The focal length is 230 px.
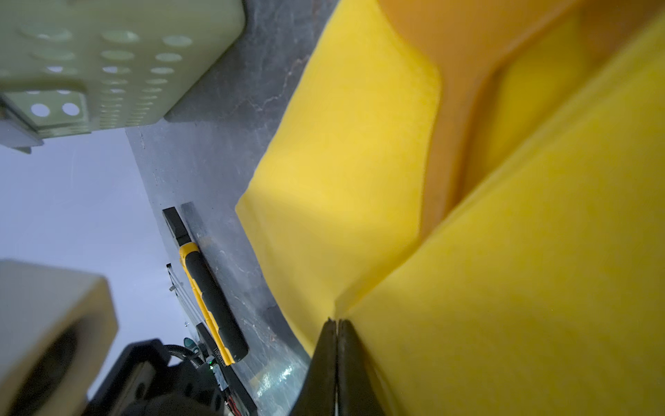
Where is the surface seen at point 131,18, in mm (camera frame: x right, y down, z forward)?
(-58, -48, 66)

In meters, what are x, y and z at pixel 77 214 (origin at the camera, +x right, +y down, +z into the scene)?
(-0.482, 0.025, 0.433)

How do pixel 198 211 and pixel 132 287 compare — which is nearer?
pixel 198 211

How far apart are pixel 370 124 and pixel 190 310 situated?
576mm

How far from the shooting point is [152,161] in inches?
12.28

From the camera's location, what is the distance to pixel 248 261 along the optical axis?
159 millimetres

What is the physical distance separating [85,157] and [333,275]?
0.57 m

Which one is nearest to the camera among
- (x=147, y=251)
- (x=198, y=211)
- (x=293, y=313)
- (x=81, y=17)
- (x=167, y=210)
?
(x=81, y=17)

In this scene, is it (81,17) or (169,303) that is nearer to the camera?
(81,17)

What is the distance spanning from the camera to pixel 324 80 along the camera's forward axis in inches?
2.64

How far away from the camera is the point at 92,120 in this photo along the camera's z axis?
141mm

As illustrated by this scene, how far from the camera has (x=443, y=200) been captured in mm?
53

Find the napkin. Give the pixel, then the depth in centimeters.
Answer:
(342,144), 6.9 centimeters

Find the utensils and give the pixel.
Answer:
(453, 107)

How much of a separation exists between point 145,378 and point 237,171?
0.346 feet

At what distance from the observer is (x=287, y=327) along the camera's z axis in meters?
0.14

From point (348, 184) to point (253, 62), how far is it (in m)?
0.06

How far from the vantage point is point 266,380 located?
0.704 feet

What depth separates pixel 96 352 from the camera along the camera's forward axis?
7.9 cm

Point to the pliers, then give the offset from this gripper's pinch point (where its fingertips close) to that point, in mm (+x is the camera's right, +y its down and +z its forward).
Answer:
[212,299], offset (-122, 41, 136)
